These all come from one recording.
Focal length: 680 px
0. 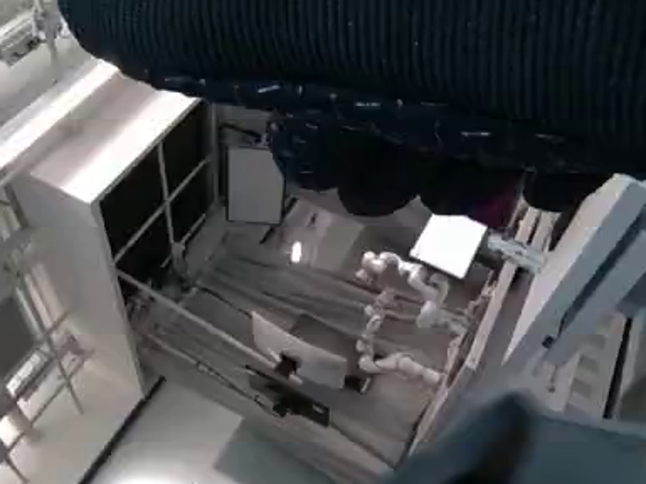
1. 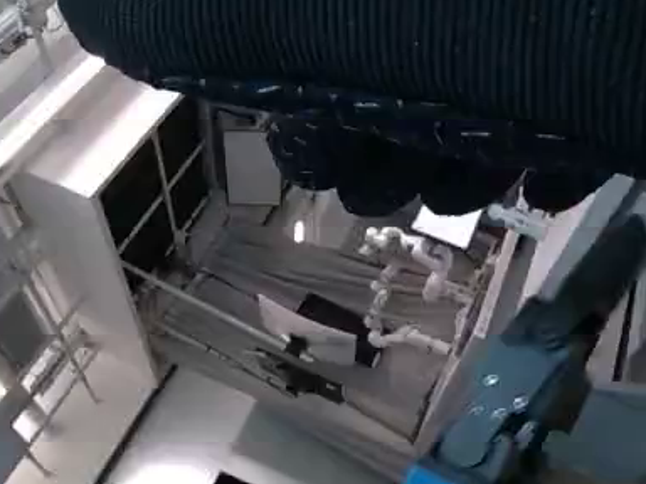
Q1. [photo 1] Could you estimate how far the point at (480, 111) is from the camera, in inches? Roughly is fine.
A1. 4

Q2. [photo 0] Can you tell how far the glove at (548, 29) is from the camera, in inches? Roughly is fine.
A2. 3

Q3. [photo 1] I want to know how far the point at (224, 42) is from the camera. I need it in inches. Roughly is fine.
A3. 4

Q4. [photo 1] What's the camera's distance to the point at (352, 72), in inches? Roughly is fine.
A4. 4

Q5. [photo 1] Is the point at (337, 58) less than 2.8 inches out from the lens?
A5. no

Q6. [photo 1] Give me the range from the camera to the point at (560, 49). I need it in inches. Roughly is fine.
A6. 3

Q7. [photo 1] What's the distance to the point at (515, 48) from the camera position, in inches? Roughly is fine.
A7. 4

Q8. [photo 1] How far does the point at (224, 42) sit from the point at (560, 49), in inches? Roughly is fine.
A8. 2

